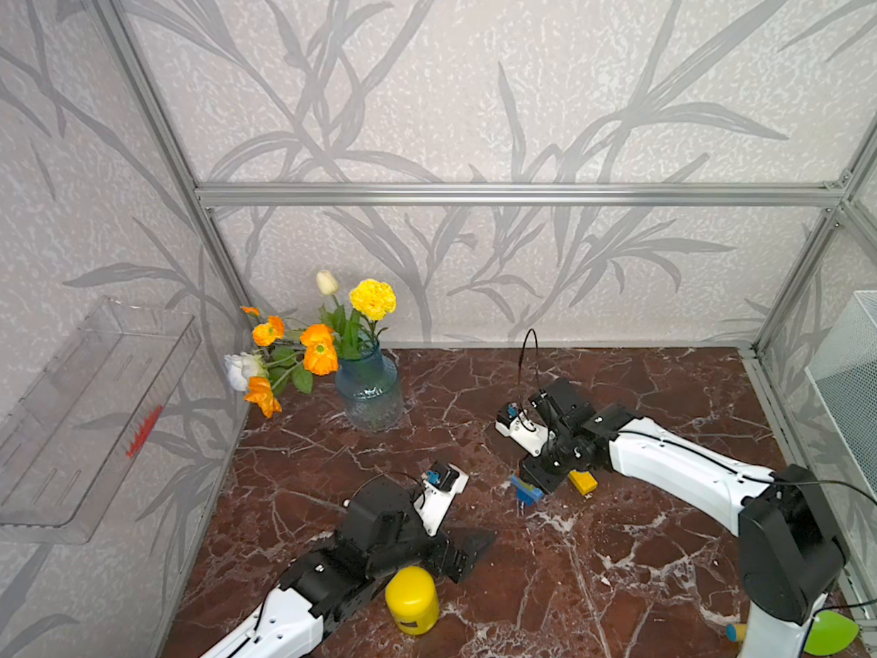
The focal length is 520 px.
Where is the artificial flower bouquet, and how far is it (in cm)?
(282, 354), 83.8 cm
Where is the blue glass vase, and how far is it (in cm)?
(371, 394), 99.3 cm
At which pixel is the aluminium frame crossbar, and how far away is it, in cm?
(791, 195), 95.5 cm
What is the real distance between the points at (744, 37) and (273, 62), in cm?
72.7
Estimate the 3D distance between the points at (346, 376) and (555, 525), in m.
0.481
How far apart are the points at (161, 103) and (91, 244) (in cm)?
27.4
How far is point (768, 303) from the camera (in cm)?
118.8
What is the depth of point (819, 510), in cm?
50.4
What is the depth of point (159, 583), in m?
0.896
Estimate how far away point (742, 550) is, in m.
0.503
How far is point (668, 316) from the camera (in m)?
1.224
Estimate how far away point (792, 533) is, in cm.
52.9
